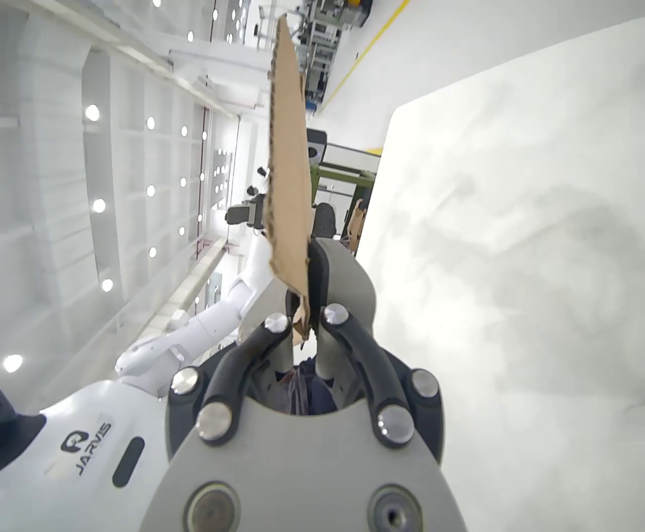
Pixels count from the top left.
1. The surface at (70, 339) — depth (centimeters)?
It's roughly 387.1 cm from the lens.
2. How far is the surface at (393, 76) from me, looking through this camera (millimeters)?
That's 1932 mm.
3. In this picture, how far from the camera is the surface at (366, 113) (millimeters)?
The depth is 2460 mm.
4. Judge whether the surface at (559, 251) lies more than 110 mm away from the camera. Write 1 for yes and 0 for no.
1
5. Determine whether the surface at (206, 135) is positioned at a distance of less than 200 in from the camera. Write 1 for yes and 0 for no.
0
